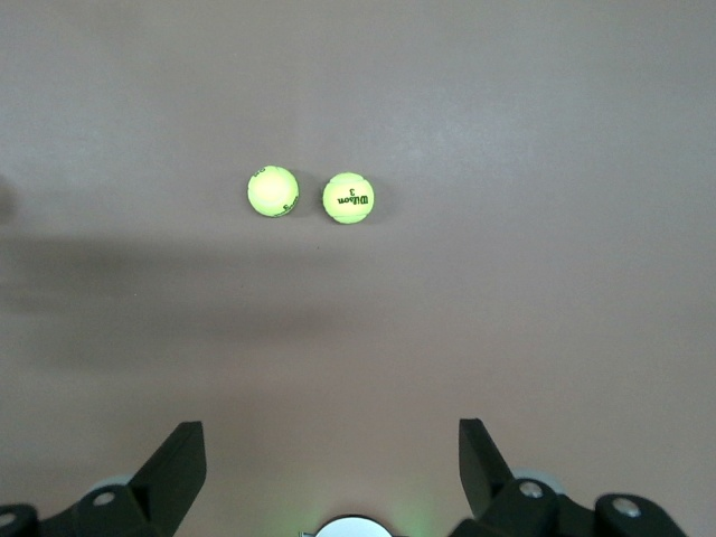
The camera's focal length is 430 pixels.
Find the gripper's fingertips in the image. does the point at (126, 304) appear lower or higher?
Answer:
higher
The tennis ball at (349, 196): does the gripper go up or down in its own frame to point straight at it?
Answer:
up
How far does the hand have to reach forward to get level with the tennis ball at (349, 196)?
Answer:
16.1 in
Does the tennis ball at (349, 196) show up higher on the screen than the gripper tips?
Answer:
yes
